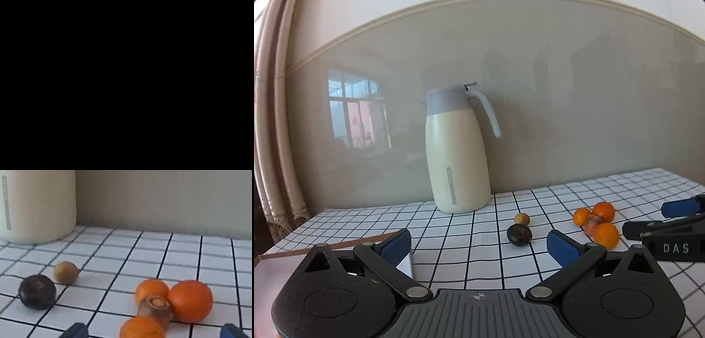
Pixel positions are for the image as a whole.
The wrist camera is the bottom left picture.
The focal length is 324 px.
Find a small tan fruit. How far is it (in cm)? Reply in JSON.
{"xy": [66, 272], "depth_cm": 35.0}
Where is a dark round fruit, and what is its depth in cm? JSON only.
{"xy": [36, 292], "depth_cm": 30.5}
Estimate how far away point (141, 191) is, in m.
0.52
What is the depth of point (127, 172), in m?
0.51
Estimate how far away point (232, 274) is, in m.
0.40
